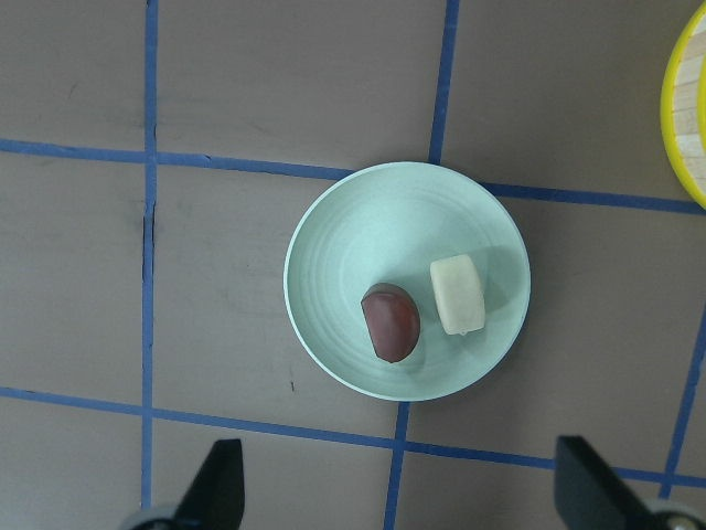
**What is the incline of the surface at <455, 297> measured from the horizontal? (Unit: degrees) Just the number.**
10

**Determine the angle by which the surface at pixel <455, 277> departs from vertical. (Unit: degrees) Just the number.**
57

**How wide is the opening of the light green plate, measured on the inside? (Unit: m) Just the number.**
0.190

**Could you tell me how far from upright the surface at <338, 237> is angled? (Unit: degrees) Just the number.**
83

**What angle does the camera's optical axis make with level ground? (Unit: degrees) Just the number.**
78

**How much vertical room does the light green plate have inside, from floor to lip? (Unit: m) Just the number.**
0.024

